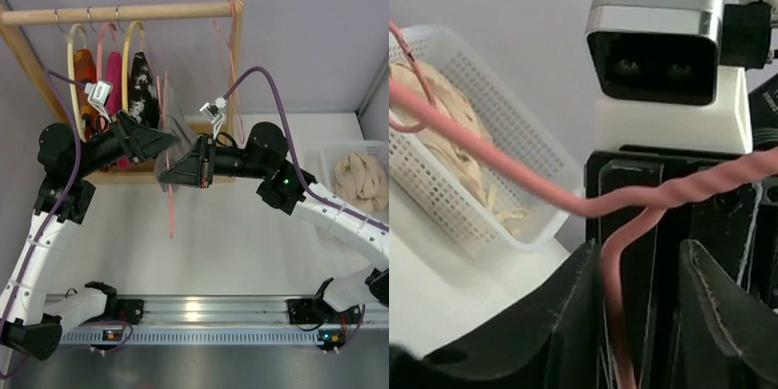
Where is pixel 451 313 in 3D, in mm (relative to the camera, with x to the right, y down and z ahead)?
(-163, 149, 697)

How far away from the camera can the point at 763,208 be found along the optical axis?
0.642ft

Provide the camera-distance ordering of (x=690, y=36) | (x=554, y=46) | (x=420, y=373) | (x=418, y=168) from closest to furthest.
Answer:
(x=420, y=373) < (x=690, y=36) < (x=418, y=168) < (x=554, y=46)

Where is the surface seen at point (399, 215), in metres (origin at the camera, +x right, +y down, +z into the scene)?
(-0.238, 0.027, 0.731)

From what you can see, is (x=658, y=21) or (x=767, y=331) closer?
(x=767, y=331)

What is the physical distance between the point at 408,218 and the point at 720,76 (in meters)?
0.624

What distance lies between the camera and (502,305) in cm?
76.6

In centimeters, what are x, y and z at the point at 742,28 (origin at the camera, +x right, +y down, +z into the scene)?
(5.0, -5.2, 16.3)

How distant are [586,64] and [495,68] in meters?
0.156

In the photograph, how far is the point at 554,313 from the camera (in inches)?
3.72

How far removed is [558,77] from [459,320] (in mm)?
397

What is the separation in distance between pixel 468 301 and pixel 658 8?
2.036 feet

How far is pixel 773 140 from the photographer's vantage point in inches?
9.65

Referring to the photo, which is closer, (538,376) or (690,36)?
(538,376)

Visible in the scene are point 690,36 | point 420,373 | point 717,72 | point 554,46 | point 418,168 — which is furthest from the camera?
point 554,46

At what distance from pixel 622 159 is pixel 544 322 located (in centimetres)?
10.9

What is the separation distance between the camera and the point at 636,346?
0.171 meters

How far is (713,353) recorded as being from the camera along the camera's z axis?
0.073 meters

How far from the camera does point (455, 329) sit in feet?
2.259

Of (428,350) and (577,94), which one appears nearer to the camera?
(428,350)

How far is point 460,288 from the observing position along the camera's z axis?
0.729 m

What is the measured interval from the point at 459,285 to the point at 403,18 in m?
0.458

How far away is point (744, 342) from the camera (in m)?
0.077
